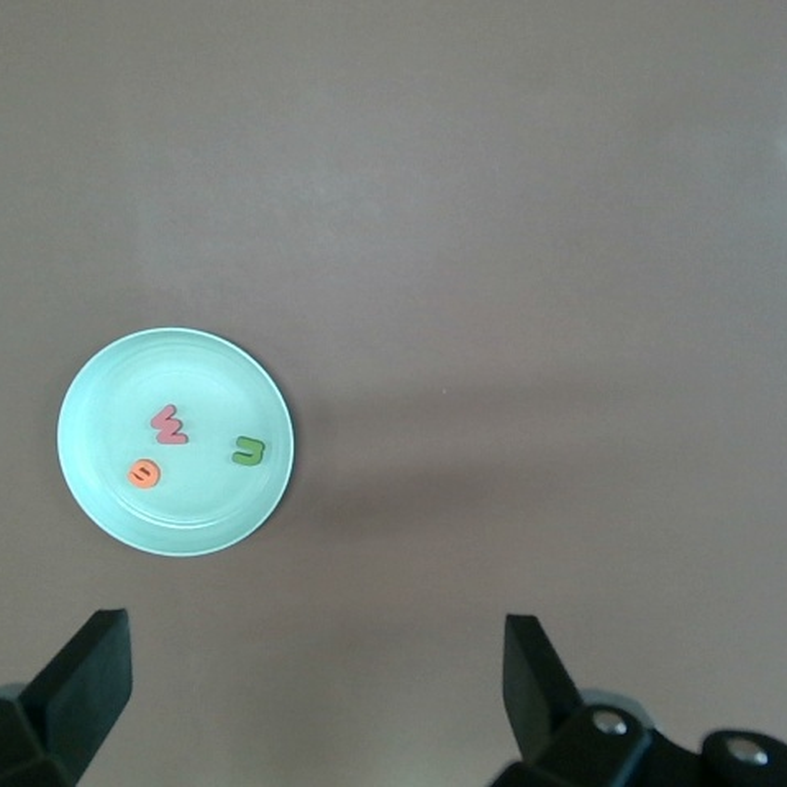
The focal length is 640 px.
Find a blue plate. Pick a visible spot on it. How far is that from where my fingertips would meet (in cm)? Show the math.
Where the fingertips would meet: pixel (323, 627), depth ≈ 16.4 cm
Blue plate: pixel (176, 441), depth ≈ 55.2 cm
Forward = object depth - fingertip depth = 55.2 - 16.4 = 38.8 cm
Right of the fingertips ≈ -15.3 cm
Down from the fingertips ≈ -2.0 cm
Total distance = √(forward² + right² + down²) = √(38.8² + (-15.3)² + (-2.0)²) = 41.8 cm
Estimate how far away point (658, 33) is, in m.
0.508
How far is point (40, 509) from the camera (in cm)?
56.7
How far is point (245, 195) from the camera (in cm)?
52.5
